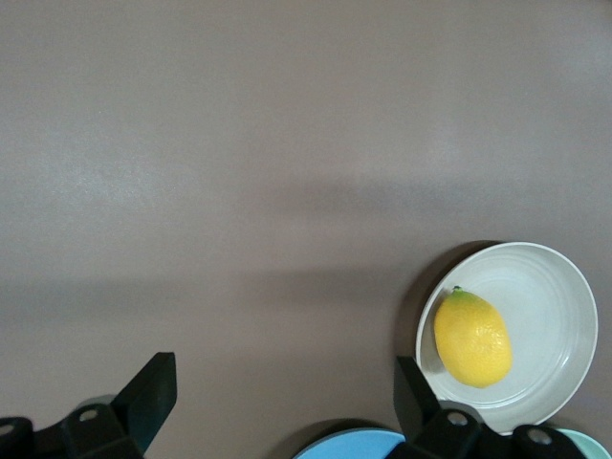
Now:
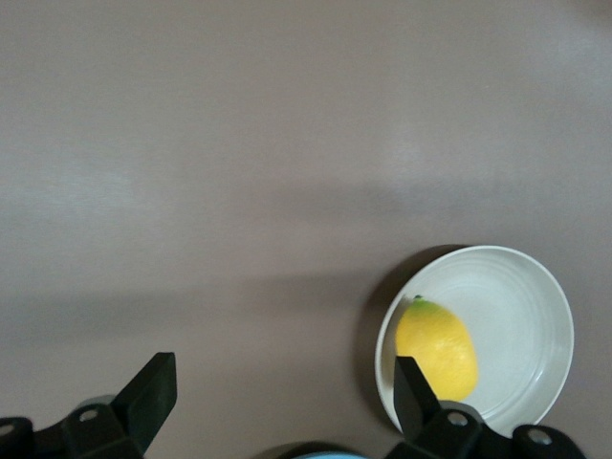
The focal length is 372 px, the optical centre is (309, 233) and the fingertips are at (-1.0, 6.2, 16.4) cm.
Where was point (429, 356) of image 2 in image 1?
[469, 341]
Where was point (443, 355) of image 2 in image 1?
[482, 340]
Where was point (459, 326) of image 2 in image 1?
[496, 315]
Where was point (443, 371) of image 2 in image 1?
[481, 355]
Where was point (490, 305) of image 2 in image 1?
[520, 298]
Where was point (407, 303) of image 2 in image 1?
[446, 293]
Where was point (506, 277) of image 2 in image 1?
[536, 273]
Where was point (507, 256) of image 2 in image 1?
[539, 253]
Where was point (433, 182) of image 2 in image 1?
[473, 181]
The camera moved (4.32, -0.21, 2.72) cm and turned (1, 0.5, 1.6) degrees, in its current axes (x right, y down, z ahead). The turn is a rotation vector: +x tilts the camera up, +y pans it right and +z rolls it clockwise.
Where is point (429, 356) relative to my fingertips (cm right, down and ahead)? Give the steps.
Same point in image 1: (469, 341)
Lens distortion: small
Corrected for the turn = (469, 341) rotated by (-1, -0.5, -1.6) degrees = (469, 343)
Disparity in x = 469 - 429 = 40 px
Pixels from centre = 469 - 309 = 160 px
Depth = (focal length * move right - pixels from centre * move ahead) / disparity = (372 * 4.32 - 160 * 2.72) / 40 = (1607.04 - 435.2) / 40 = 1171.84 / 40 = 29.3 cm
Right of the camera ≈ 9.6 cm
Down from the camera ≈ 9.7 cm
Offset = (right, down, depth) - fingertips = (9.6, 9.7, 29.3) - (-1.0, 6.2, 16.4) = (10.6, 3.5, 12.9) cm
Between the fingers? no
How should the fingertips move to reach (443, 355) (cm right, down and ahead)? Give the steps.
Same point in image 1: (482, 340)
Lens distortion: small
Corrected for the turn = (482, 340) rotated by (-1, -0.5, -1.6) degrees = (482, 342)
Disparity in x = 482 - 443 = 39 px
Pixels from centre = 482 - 309 = 173 px
Depth = (focal length * move right - pixels from centre * move ahead) / disparity = (372 * 4.32 - 173 * 2.72) / 39 = (1607.04 - 470.56) / 39 = 1136.48 / 39 = 29.1 cm
Right of the camera = (x - centre x) * depth / focal length = (443 - 309) * 29.1 / 372 = 10.5 cm
Down from the camera = (y - centre y) * depth / focal length = (355 - 233) * 29.1 / 372 = 9.5 cm
Offset = (right, down, depth) - fingertips = (10.5, 9.5, 29.1) - (-1.0, 6.2, 16.4) = (11.5, 3.3, 12.7) cm
Between the fingers? no
